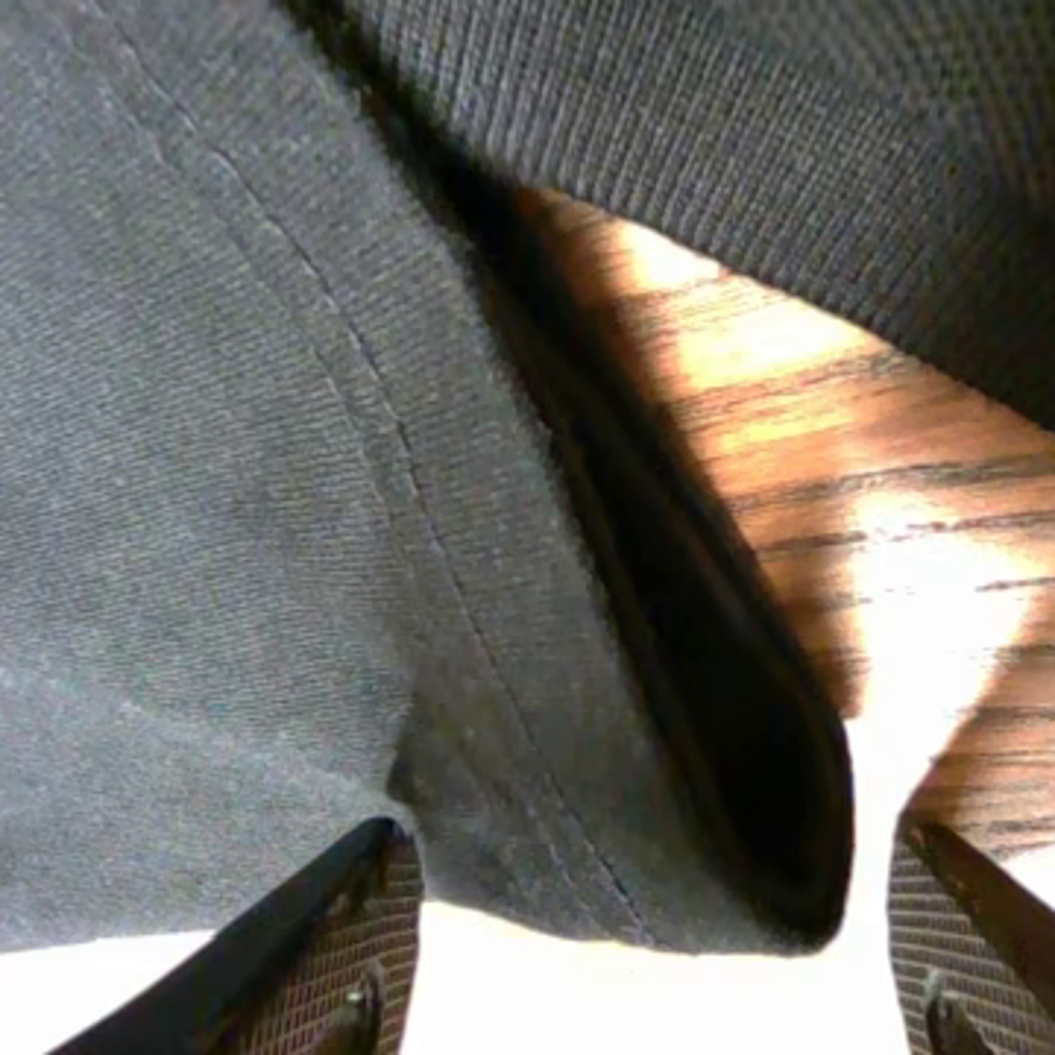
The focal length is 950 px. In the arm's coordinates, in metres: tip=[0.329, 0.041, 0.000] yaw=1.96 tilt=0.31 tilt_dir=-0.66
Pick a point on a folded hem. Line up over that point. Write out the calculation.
Folded hem: pixel (660, 737)
Where the gripper would land: (648, 872)
Offset right in the image ≈ 0.003 m
Offset up in the image ≈ 0.026 m
Image right, in the arm's axes = (cos(yaw), sin(yaw)) = (cos(1.96), sin(1.96)) = (-0.379, 0.925)
Image up, in the arm's axes = (-sin(yaw), cos(yaw)) = (-0.925, -0.379)
Move = offset right * image right + offset up * image up = 0.003 * (-0.379, 0.925) + 0.026 * (-0.925, -0.379) = (-0.025, -0.007) m
Target = tip + move = (0.329, 0.041) + (-0.025, -0.007) = (0.304, 0.034) m
Distance to move = sqrt((-0.025)^2 + (-0.007)^2) = 0.026 m
Lined up before moving (within 0.02 m)? 0.026 >= 0.02, so no
